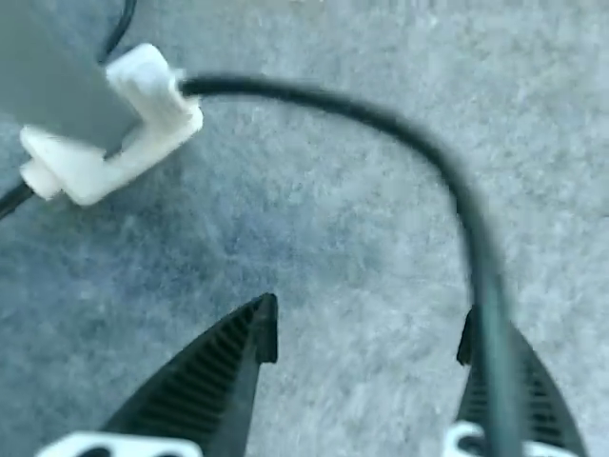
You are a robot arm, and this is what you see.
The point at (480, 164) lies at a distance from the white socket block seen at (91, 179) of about 6 inches.
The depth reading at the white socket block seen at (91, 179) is 6 inches.
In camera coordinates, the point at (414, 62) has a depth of 7 inches.
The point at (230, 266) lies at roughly 7 inches from the camera.
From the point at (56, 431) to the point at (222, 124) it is 5 inches.
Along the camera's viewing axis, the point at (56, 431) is 6 inches out.
